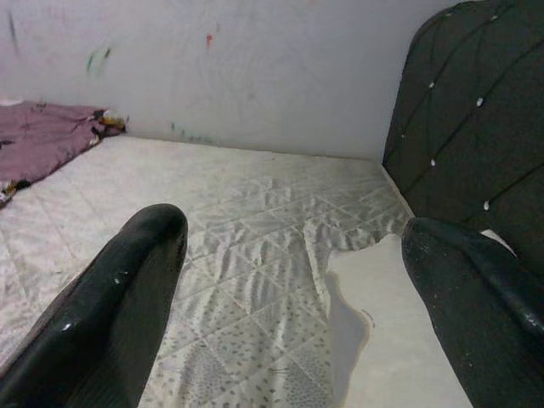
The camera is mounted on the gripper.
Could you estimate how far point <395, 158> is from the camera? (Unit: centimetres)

118.7cm

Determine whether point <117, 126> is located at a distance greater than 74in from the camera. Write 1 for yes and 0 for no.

0

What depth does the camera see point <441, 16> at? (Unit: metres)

1.034m

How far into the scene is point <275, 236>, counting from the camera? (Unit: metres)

0.842m

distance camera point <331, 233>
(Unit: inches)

34.6in

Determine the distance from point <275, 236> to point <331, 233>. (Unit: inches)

5.7in

